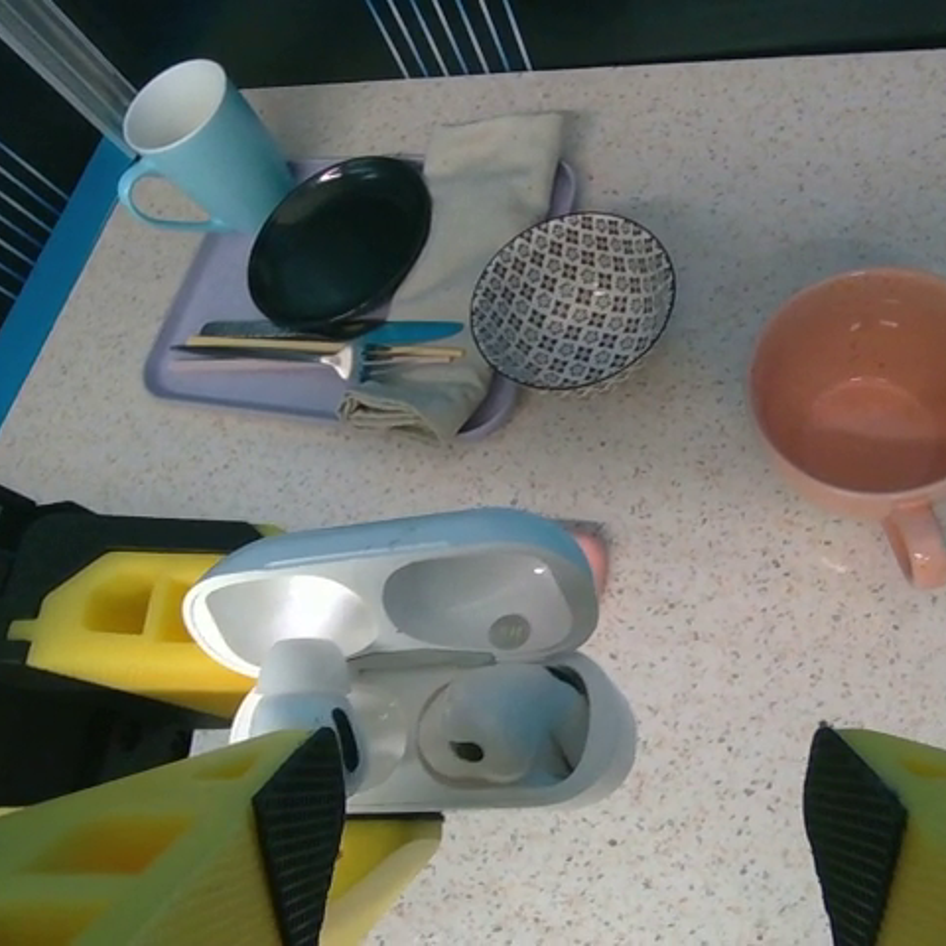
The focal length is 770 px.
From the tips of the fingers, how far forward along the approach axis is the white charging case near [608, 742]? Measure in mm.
14 mm
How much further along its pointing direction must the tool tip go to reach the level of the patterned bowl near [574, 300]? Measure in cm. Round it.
41 cm
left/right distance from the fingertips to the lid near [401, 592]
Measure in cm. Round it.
2 cm to the left
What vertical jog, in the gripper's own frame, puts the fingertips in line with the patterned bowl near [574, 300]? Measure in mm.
40 mm down
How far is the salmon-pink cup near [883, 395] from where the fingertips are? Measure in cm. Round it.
37 cm
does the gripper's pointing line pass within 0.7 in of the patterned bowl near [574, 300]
no
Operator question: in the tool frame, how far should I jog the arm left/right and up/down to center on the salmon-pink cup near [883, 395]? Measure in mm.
170 mm to the right, then 69 mm down
